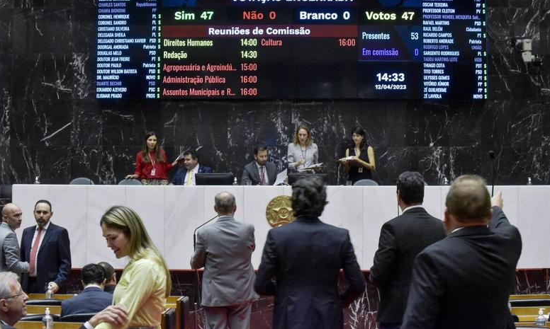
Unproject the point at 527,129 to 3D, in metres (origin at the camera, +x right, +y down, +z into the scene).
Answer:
(4.37, -0.61, 12.44)

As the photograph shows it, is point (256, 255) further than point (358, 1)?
No

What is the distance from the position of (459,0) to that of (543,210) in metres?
4.38

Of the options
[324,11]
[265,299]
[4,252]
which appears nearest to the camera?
[4,252]

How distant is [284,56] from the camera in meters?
11.7

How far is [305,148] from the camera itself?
11446mm

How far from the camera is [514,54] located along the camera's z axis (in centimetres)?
1253

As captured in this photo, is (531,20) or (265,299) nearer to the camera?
(265,299)

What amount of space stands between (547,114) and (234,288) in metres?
8.34

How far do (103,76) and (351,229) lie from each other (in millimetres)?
5417

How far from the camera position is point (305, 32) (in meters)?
11.8

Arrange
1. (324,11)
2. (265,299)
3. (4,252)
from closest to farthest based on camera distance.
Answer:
(4,252) < (265,299) < (324,11)

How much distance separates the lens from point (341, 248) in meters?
4.00

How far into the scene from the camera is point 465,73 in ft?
38.9

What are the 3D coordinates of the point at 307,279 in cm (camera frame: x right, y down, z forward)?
(18, 63, 395)

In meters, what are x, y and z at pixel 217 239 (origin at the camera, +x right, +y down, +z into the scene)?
(-0.50, 0.65, 6.19)

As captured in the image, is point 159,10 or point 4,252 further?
point 159,10

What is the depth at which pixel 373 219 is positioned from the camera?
8901mm

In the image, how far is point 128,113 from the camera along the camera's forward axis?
12.4 metres

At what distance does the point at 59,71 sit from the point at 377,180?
19.1 feet

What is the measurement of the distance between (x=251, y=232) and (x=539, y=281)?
4537 mm

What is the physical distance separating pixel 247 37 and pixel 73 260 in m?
4.75

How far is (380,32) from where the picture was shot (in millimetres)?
11708
